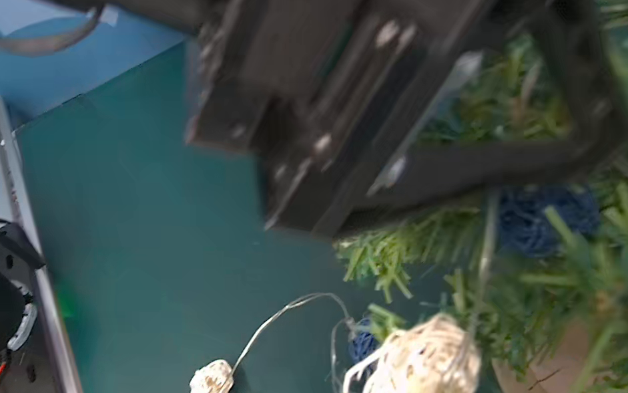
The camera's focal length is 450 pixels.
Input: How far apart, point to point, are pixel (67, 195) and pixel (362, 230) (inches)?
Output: Around 16.3 inches.
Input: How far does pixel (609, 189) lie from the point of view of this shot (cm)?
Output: Around 14.1 centimetres.
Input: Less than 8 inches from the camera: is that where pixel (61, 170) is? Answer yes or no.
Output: No.
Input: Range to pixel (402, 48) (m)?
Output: Around 0.090 metres.
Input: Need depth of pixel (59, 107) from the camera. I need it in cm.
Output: Around 52.0 centimetres.
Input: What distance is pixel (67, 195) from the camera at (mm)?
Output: Around 430 millimetres.
